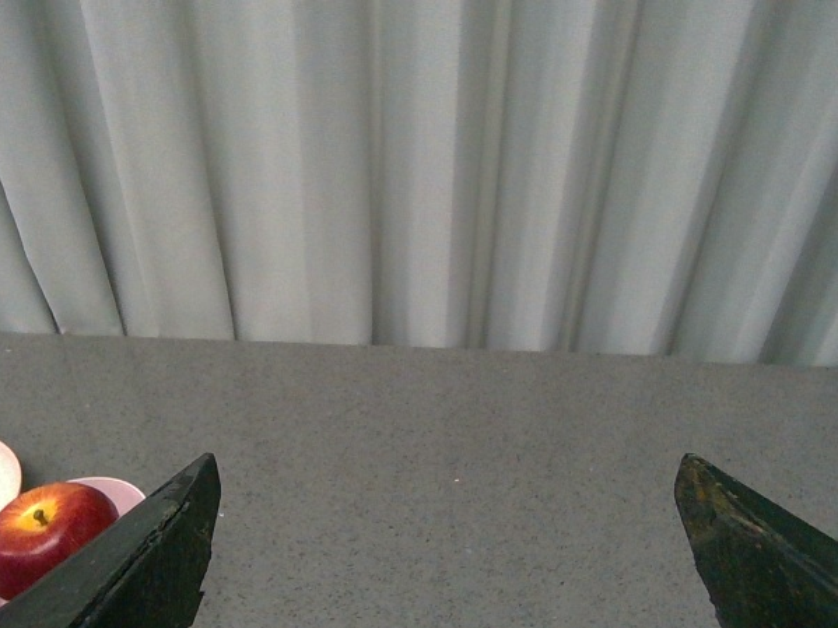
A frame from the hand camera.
Query: the 3d offset from hand to the apple in hand frame
Roughly is fine.
Result: 227 mm to the left, 206 mm down and 174 mm forward
